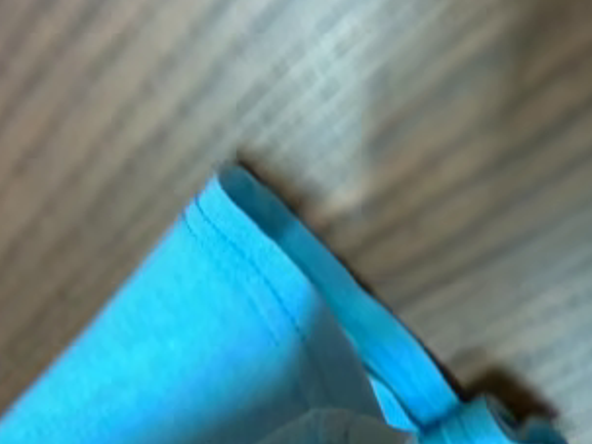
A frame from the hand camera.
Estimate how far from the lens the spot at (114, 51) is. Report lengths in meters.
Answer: 0.160
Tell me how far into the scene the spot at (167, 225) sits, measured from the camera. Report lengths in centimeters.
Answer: 17.4
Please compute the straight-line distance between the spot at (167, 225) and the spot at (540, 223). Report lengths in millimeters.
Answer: 97
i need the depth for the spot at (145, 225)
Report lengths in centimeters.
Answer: 17.6
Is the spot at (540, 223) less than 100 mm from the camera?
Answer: No.
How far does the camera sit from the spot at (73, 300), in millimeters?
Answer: 189
